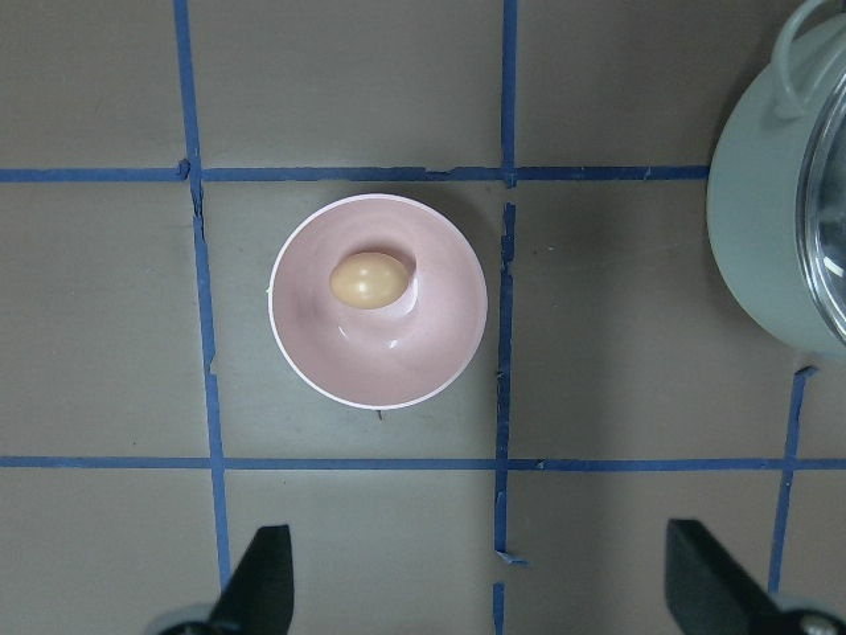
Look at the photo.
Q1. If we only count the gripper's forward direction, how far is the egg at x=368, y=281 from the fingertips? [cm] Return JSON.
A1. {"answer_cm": 29.2}

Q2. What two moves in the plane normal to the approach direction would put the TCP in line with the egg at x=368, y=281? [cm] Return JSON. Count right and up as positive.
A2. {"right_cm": -5.7, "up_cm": 5.3}

